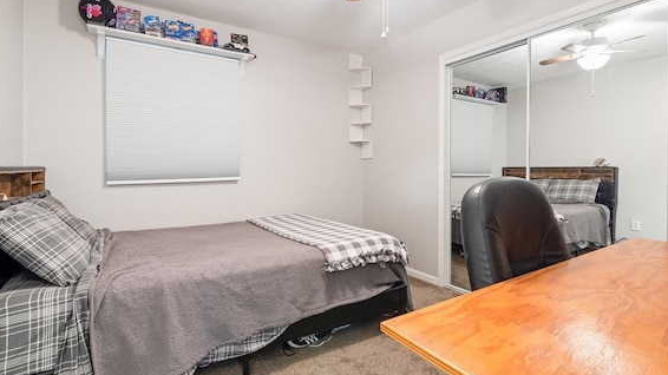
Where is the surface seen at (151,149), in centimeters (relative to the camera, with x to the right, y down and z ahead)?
(-158, -34, 294)

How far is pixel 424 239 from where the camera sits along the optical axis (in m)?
3.29

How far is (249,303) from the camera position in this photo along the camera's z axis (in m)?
1.79

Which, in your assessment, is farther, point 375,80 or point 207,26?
point 375,80

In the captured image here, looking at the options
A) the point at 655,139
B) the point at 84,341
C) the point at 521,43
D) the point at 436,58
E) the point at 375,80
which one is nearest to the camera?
the point at 84,341

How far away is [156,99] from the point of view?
9.63 ft

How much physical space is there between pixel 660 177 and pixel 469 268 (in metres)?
1.54

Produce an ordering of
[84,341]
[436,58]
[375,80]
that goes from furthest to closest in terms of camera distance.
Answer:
[375,80] > [436,58] > [84,341]

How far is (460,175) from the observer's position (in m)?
3.02

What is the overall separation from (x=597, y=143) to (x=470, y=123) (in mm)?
1052

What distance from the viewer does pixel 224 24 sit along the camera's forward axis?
3.22 metres

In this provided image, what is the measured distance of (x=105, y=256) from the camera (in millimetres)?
1949

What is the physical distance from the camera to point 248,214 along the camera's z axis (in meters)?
3.45

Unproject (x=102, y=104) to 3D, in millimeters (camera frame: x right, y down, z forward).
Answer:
(-1901, -688, 2786)

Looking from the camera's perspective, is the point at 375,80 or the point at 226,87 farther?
the point at 375,80

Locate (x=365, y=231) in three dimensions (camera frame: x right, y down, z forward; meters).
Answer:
(0.24, 0.33, 2.47)

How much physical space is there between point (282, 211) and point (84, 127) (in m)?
1.86

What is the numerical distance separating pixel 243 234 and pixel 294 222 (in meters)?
0.52

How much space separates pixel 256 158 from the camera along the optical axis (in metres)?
3.46

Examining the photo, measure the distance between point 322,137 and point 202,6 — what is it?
1711mm

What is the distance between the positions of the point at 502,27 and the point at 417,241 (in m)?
2.07

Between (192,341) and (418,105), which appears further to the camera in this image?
(418,105)

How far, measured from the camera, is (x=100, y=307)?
1.46 m
